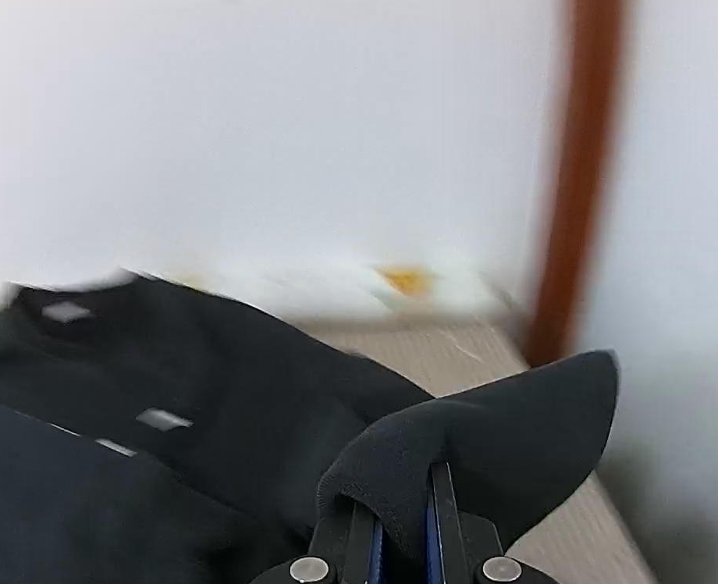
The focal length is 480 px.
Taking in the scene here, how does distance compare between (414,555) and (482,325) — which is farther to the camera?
(482,325)

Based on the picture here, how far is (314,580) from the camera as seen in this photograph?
0.069m

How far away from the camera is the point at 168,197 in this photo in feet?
1.590

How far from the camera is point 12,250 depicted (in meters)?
0.471

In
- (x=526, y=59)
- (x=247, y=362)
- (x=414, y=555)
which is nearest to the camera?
(x=414, y=555)

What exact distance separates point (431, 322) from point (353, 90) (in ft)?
0.853

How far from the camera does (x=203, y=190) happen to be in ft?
1.605

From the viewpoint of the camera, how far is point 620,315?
49.1 centimetres

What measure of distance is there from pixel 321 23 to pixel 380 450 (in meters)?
0.460

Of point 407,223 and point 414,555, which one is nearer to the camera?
point 414,555

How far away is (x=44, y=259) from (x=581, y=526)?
1.952ft

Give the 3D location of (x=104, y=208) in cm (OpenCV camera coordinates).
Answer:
(-28.1, -9.9, 47.6)

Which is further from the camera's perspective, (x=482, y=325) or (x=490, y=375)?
(x=482, y=325)

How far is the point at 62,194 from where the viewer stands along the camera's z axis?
46.1 cm

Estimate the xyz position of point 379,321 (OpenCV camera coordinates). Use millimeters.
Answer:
(22, 31, 506)

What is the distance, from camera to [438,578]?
70 millimetres

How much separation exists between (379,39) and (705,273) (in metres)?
0.394

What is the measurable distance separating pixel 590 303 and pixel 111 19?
640mm

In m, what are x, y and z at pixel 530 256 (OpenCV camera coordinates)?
(0.209, -0.047, 0.570)

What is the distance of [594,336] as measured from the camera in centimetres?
53.6

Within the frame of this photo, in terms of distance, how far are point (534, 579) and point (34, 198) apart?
583 mm

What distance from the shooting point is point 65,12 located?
1.268 ft

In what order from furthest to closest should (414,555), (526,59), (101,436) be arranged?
(526,59), (101,436), (414,555)
